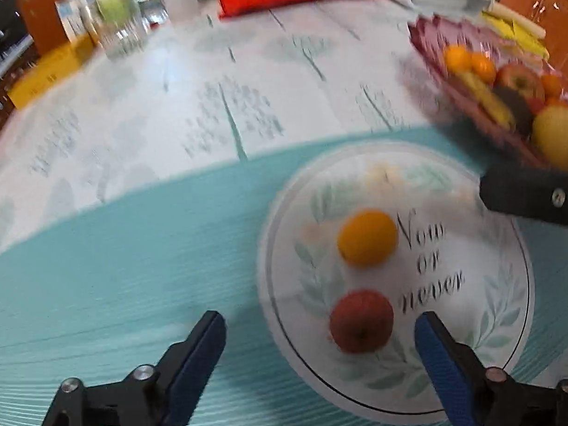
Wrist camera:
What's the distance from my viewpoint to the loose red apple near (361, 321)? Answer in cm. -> 13.2
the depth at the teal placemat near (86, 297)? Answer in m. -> 0.154
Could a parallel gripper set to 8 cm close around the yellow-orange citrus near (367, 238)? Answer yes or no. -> yes
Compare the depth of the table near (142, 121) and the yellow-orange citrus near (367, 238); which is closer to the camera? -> yellow-orange citrus
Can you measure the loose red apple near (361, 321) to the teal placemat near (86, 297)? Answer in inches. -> 7.4
